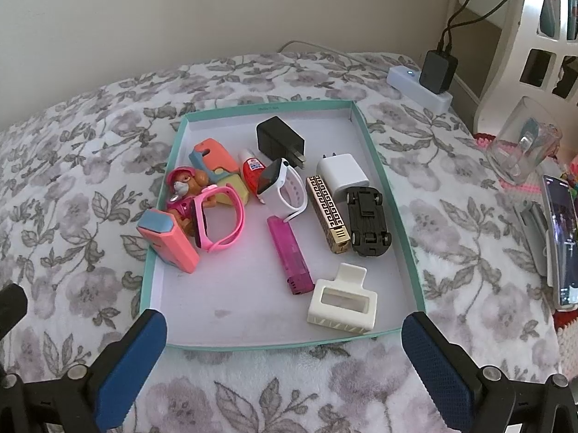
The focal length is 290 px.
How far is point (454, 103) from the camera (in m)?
0.441
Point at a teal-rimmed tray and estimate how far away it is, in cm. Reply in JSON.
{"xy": [411, 273], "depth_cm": 22.4}
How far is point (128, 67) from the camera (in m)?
0.512
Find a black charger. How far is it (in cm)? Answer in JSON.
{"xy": [279, 141], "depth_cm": 29.2}
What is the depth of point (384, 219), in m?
0.253
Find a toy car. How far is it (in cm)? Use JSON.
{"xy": [367, 220], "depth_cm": 25.2}
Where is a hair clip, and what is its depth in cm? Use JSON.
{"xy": [342, 303], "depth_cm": 22.2}
